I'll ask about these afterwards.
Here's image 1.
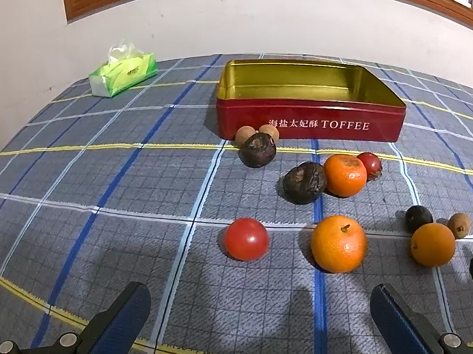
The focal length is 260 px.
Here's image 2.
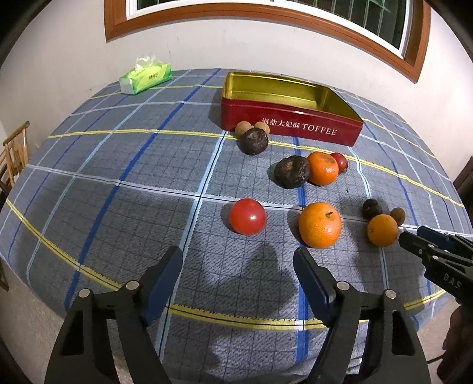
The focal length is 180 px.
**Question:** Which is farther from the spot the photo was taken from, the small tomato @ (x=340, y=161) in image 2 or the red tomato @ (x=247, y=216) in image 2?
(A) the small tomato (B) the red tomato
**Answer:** A

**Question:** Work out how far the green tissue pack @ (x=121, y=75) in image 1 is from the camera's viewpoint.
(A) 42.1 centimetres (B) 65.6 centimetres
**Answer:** A

